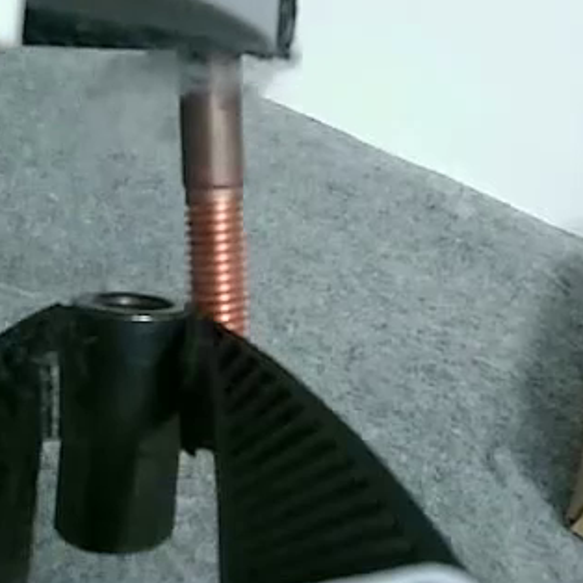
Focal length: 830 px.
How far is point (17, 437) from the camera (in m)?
0.098
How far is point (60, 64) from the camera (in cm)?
47.1
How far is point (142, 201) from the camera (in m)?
0.378
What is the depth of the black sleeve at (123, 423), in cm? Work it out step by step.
True size ≈ 1.7 cm
Endpoints: (58, 423), (182, 423)
Apparent size = 182 - 58 = 124 px
Depth = focal length × true size / apparent size = 830 × 1.7 / 124 = 11.4 cm
